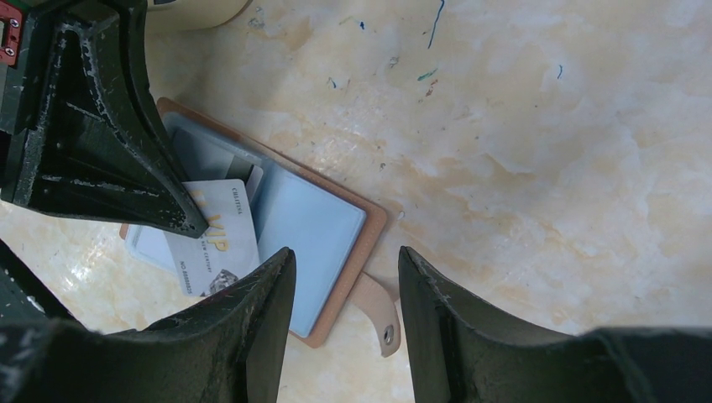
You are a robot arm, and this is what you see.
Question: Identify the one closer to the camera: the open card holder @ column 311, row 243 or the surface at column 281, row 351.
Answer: surface at column 281, row 351

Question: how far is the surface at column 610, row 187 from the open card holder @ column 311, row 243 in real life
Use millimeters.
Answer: 162

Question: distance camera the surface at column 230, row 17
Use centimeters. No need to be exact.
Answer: 20

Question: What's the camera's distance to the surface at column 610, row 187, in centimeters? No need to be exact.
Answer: 18

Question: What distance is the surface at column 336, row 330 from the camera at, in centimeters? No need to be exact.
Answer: 23

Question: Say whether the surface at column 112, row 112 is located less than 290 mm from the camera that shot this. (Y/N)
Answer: Y

